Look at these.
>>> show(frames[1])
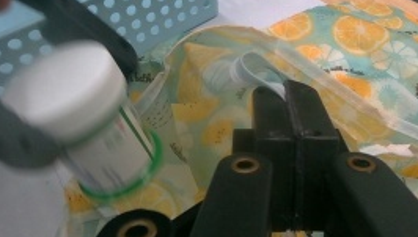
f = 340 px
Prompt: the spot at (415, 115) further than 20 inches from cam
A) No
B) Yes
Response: A)

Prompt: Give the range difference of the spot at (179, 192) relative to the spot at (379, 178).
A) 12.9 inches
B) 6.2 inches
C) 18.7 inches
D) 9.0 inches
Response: B)

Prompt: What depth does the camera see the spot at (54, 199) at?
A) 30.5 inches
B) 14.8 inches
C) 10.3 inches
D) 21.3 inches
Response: C)

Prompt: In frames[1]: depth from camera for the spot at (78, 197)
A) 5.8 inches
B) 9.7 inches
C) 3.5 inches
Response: B)

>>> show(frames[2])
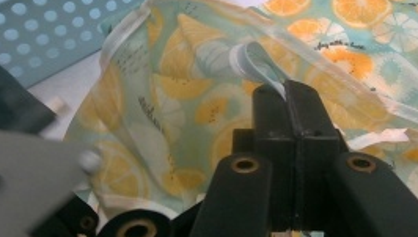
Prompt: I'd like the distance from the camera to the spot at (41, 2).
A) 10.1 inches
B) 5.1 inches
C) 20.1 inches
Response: A)

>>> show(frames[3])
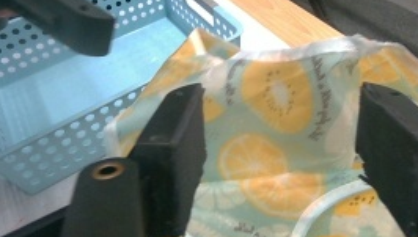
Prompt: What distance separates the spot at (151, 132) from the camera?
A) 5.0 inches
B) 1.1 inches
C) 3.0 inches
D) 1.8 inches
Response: C)

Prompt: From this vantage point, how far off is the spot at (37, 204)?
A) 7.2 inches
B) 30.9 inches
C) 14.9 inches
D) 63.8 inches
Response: C)

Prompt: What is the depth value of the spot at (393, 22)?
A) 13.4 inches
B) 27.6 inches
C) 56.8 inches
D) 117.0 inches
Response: C)

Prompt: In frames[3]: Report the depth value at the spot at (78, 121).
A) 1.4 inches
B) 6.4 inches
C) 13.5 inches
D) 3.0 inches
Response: C)

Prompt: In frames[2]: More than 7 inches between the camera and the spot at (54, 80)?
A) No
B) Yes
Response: B)

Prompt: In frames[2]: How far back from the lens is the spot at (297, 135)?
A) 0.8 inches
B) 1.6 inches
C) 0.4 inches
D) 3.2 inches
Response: D)

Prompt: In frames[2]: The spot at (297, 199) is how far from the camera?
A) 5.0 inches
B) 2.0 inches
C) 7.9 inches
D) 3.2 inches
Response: D)

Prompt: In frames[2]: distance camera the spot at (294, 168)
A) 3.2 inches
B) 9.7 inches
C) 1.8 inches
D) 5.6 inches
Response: A)

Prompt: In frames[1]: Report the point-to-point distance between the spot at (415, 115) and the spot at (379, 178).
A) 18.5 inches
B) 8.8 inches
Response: B)

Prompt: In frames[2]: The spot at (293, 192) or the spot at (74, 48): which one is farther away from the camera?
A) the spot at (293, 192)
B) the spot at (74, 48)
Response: B)

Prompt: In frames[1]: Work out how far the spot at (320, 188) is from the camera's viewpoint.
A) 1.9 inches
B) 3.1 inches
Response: B)

